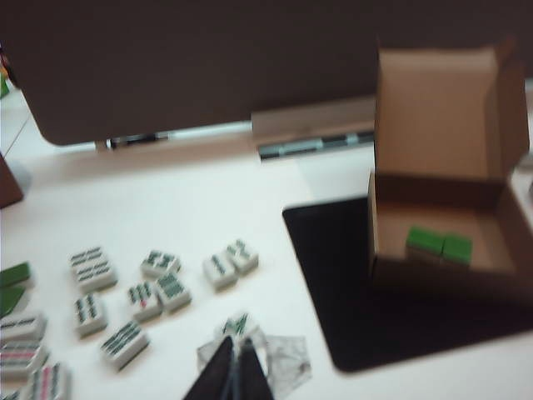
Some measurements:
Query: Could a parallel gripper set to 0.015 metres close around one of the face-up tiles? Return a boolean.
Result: False
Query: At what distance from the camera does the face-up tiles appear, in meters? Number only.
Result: 0.481
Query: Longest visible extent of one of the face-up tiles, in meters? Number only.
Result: 0.047
